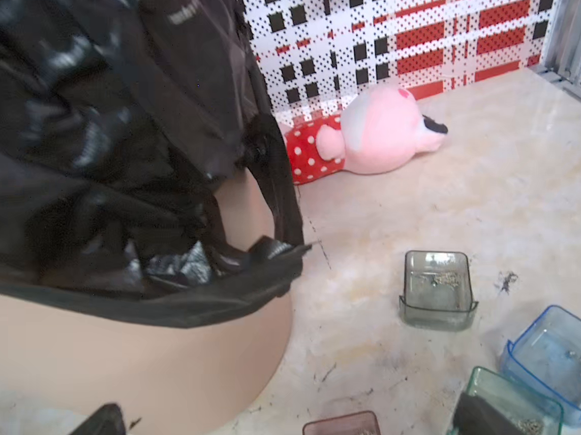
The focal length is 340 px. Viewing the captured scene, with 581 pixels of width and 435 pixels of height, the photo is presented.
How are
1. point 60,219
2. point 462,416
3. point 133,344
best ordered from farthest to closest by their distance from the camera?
point 133,344 → point 60,219 → point 462,416

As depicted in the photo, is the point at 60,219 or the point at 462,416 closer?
the point at 462,416

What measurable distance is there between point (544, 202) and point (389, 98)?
0.18m

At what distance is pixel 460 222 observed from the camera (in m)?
0.35

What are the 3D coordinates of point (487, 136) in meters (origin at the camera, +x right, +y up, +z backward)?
(0.245, 0.093, -0.431)

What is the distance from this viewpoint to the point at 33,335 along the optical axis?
15.1 centimetres

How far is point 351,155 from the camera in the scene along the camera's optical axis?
384 millimetres

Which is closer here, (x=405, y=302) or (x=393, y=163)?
(x=405, y=302)

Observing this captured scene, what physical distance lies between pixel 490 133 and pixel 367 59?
20.4 cm

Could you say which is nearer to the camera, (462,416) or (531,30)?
(462,416)

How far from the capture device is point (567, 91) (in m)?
0.49

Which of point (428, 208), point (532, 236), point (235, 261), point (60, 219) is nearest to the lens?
point (60, 219)

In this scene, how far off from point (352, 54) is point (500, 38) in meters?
0.22

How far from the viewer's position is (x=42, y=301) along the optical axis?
4.44 inches

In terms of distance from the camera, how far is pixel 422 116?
1.243 feet

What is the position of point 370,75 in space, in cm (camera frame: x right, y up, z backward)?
(12.5, 20.5, -54.2)

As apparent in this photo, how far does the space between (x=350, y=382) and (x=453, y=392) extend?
0.08m

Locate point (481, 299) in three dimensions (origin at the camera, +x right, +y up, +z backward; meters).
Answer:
(0.164, -0.066, -0.292)

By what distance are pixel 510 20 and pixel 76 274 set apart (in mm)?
615

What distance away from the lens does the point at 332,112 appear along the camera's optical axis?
56.7cm

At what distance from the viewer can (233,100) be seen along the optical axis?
0.439ft

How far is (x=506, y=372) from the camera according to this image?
240 mm

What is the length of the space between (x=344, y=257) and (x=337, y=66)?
12.12 inches
